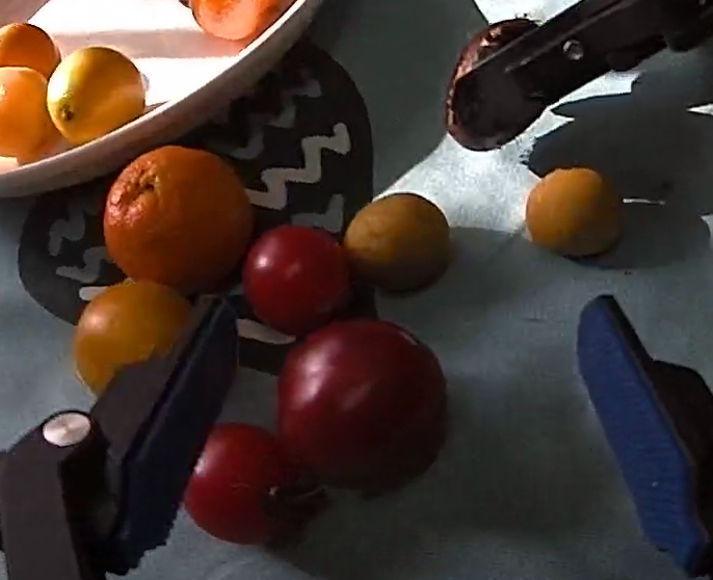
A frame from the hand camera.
does the surface at (630, 116) exceed 30 centimetres in distance from the camera
no
Is the big orange at (177, 217) nearer the camera than the surface at (38, 72) is?
yes
How far does the dull yellow-brown fruit at (396, 240) sit from the big orange at (177, 217)? Tell me briefly.
I get 6.2 centimetres.
